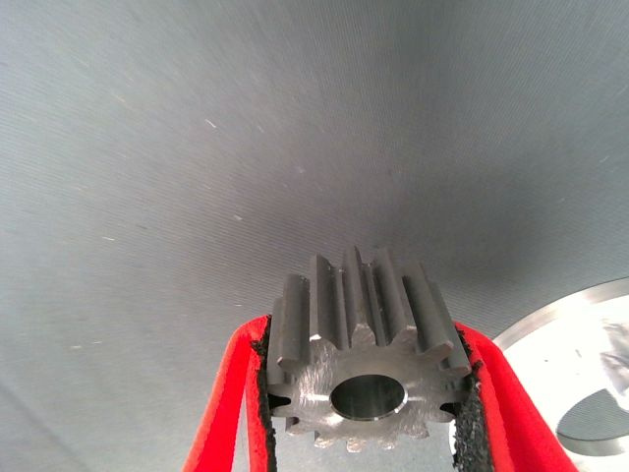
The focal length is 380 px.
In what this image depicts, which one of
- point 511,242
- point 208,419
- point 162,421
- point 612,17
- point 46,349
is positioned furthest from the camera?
point 162,421

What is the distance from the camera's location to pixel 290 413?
0.08m

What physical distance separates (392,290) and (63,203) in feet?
0.33

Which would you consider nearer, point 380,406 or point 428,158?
point 380,406

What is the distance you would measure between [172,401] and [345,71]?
5.73 inches

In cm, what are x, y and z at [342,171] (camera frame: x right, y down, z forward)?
(0.6, -1.9, 10.8)

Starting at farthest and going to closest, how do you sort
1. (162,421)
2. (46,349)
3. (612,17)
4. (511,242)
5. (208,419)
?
(162,421) → (46,349) → (511,242) → (612,17) → (208,419)

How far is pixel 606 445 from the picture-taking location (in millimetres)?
170

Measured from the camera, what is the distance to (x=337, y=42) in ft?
0.30

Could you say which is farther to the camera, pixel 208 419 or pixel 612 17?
pixel 612 17

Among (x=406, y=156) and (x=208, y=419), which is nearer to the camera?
(x=208, y=419)

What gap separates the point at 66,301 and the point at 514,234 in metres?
0.15

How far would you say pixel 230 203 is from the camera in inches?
4.47

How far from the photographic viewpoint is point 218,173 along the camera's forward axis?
10.9 centimetres

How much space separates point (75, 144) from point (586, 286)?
16.5 cm

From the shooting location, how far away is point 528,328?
132mm

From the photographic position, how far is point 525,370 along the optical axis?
14.0 centimetres

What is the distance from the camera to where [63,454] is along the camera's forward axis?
0.18m

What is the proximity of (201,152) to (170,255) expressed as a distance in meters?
0.04

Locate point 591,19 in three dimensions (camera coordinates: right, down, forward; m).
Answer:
(0.063, -0.052, 0.088)

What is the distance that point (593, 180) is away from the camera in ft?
0.36

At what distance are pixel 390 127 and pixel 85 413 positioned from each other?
173 mm

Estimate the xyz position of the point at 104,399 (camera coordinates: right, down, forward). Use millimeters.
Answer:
(-92, 68, 160)
